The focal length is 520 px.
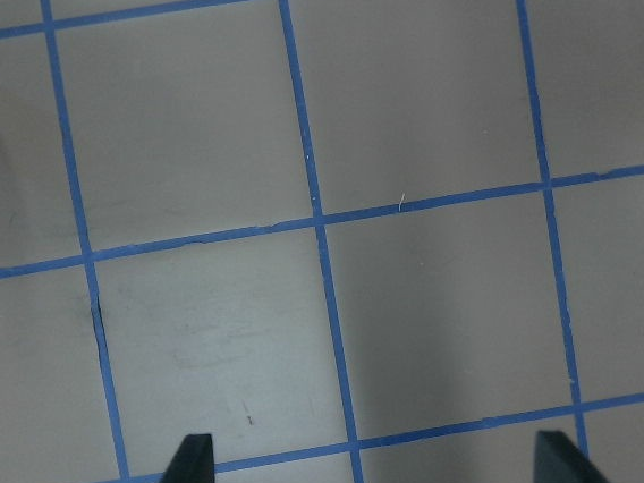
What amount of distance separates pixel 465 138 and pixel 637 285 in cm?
23.9

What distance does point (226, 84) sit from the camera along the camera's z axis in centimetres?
54.4

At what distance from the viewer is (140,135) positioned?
54.4cm

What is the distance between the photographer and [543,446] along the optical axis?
13.7 centimetres

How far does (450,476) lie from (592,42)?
47.9 cm

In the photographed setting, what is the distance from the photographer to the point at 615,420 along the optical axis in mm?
545

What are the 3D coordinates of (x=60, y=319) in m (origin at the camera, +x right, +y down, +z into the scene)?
(-0.270, 0.080, 0.544)

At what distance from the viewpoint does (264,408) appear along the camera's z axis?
545mm

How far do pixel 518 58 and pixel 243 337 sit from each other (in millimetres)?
408

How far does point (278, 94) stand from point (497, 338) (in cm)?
34.1

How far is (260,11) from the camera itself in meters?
0.544

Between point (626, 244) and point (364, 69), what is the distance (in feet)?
1.083

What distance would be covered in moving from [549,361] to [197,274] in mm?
379

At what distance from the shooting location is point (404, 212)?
0.545 m

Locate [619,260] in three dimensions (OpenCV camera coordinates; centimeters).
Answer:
(31.3, 2.0, 54.5)

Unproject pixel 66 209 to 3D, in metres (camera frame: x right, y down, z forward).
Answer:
(-0.262, -0.033, 0.544)

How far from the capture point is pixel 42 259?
544 mm

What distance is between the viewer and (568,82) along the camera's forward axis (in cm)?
54.5
